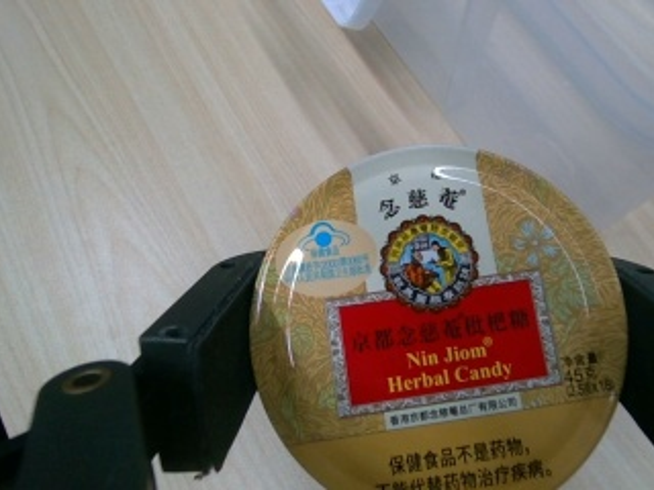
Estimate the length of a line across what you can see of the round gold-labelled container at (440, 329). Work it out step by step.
True size ≈ 6.6 cm
Edge pixels: (252, 318), (624, 318)
Size in the image = 624 - 252 = 372 px
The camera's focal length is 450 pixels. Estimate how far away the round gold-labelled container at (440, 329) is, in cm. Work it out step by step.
Distance from the camera = focal length * true size / size in the image = 450 * 6.6 / 372 = 8.0 cm
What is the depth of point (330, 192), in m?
0.081
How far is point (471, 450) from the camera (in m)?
0.075
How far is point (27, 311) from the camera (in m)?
0.194
